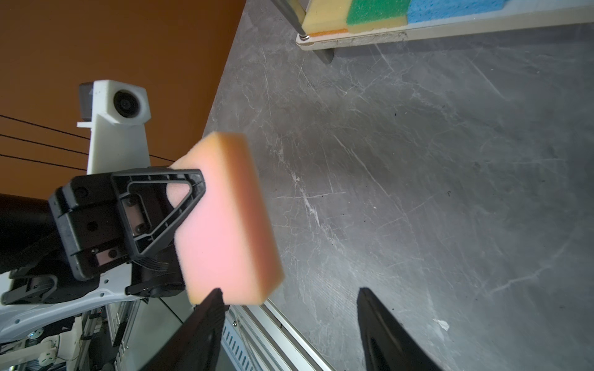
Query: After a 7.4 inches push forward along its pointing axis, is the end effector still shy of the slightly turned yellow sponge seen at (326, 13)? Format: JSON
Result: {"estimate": true}
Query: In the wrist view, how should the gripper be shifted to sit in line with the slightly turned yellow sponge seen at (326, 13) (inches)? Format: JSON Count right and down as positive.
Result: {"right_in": 2.1, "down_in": -5.8}
